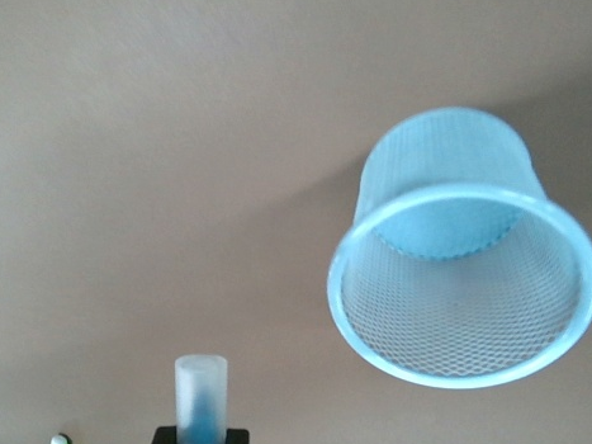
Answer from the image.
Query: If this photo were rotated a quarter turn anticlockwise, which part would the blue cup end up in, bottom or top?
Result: top
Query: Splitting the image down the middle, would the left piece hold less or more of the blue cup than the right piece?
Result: less
